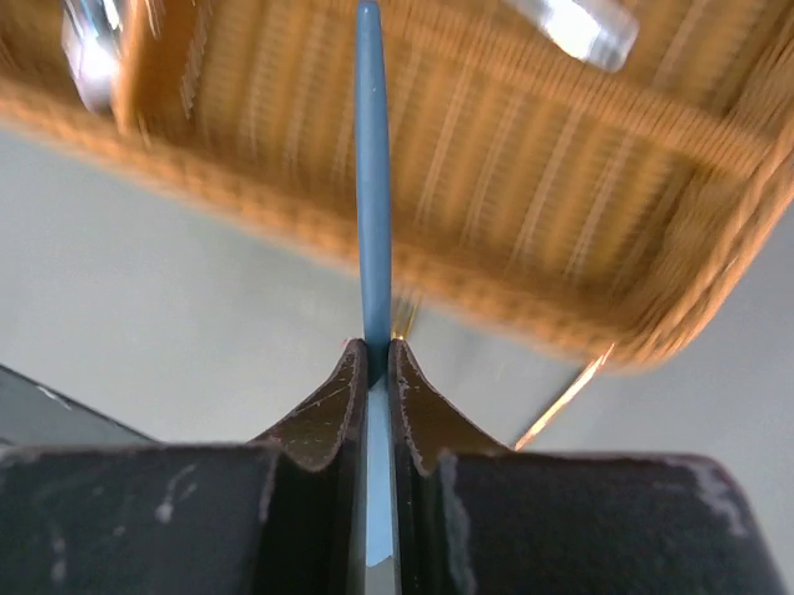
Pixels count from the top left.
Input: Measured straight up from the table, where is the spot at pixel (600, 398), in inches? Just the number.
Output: 0.0
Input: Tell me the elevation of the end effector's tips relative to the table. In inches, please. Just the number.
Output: 5.6
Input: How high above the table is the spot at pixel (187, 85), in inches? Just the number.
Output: 1.4
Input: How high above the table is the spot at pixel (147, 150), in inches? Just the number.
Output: 2.4
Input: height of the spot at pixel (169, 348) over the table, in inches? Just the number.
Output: 0.0
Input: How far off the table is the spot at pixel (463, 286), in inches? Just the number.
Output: 1.6
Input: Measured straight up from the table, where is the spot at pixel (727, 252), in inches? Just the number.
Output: 2.3
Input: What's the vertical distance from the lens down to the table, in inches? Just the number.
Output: 10.9
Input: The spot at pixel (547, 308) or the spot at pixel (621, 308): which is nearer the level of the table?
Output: spot at pixel (621, 308)
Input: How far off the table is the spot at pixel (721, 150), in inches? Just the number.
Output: 0.9
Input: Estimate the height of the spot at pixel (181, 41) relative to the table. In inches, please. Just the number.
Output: 1.8
